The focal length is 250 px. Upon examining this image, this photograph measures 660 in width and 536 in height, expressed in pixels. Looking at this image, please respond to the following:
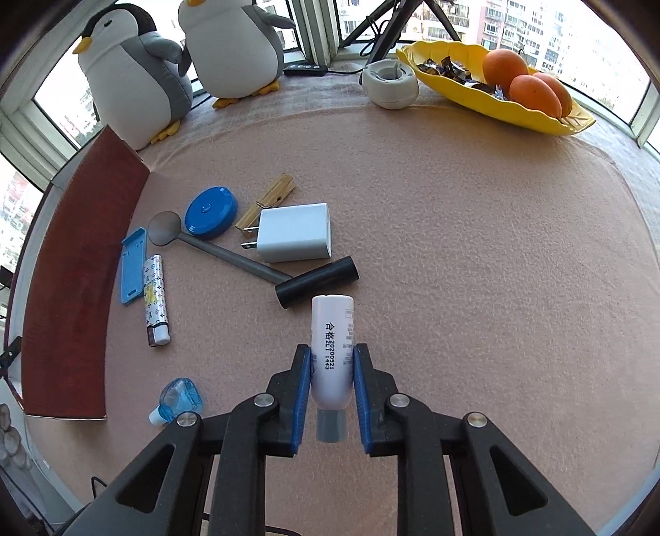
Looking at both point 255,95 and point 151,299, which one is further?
point 255,95

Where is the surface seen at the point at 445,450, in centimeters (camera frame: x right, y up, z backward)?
(3.6, -5.1, -6.2)

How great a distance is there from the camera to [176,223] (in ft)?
0.664

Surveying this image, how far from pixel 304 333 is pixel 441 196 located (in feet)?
0.485

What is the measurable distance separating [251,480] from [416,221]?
18.1 cm

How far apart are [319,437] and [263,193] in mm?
190

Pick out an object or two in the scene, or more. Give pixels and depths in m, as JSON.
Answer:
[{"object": "wooden clip", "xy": [265, 201], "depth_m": 0.186}, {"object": "blue bottle", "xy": [179, 401], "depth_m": 0.147}, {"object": "white round holder", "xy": [390, 84], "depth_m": 0.186}, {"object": "black cylinder", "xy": [317, 281], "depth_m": 0.157}, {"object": "patterned lighter", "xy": [156, 304], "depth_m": 0.173}, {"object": "blue round lid", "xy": [210, 212], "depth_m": 0.190}]

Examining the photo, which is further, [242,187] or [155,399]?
[242,187]

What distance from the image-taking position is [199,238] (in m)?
0.193

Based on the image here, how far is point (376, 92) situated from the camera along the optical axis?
0.204 m

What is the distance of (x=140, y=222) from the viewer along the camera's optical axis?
8.83 inches

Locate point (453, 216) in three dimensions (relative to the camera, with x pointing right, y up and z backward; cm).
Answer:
(9.3, 5.3, -17.4)

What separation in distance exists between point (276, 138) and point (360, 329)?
0.210 meters

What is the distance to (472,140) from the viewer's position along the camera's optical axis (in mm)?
199

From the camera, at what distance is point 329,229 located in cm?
16.7

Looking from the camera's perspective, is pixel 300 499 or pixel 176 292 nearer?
pixel 300 499

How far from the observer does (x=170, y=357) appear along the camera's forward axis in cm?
16.8

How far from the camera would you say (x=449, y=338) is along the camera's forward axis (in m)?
0.147
